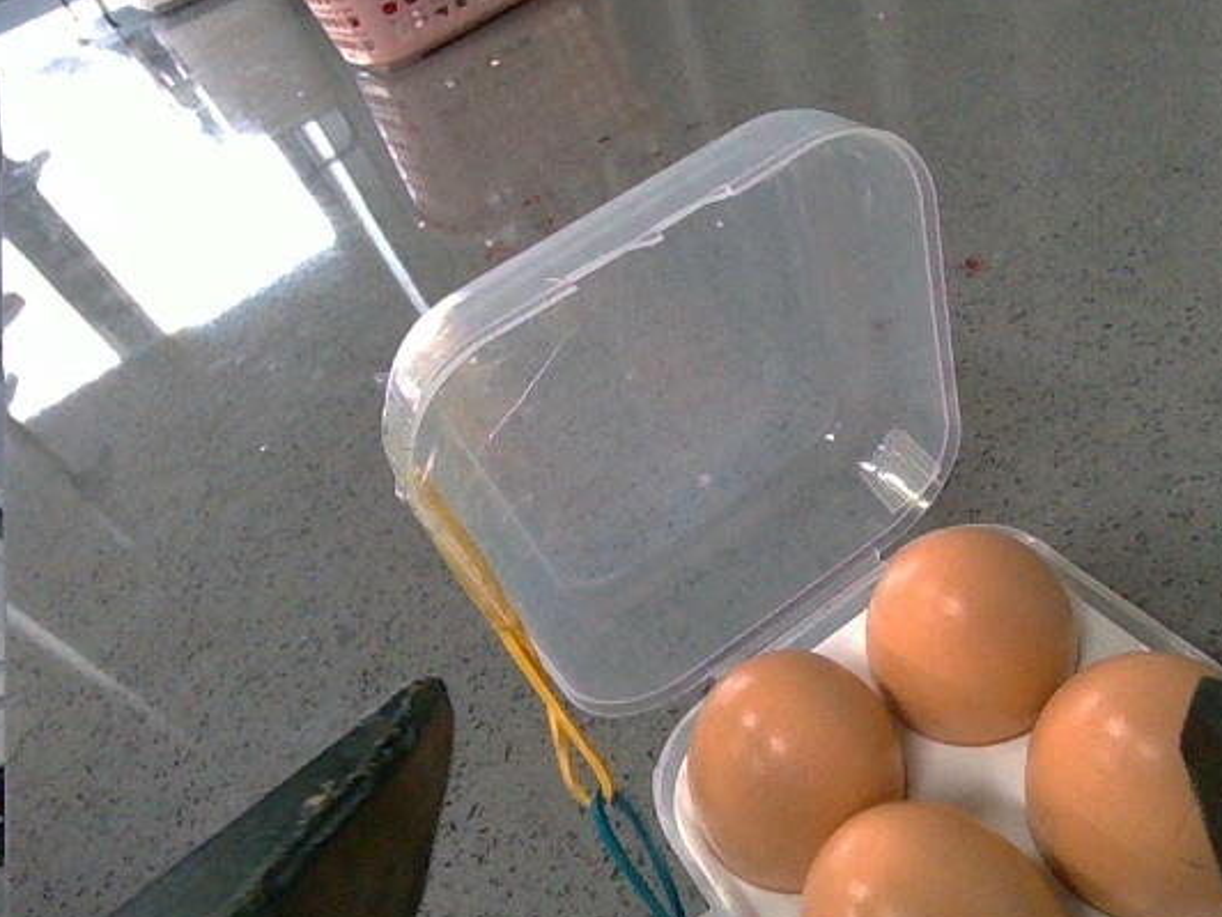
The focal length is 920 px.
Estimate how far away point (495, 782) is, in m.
0.248
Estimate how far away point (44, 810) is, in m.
0.295
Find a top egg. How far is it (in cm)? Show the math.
Location: (970, 617)
Edges: (903, 721), (1031, 550)
Span in the image = √((1031 - 903)² + (721 - 550)²) = 214 px
True span ≈ 4.3 cm
Depth = focal length · true span / span in the image = 920 · 4.3 / 214 = 18.5 cm
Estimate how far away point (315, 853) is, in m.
0.074
